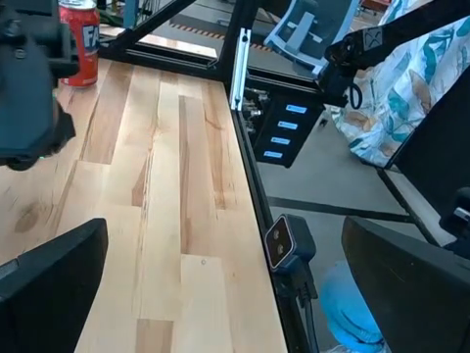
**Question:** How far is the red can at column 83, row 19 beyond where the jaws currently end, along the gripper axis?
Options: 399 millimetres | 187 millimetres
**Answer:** 399 millimetres

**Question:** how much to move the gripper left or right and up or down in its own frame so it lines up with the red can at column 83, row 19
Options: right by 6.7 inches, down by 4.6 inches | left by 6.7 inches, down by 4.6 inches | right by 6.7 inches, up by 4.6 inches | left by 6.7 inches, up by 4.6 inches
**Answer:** left by 6.7 inches, up by 4.6 inches

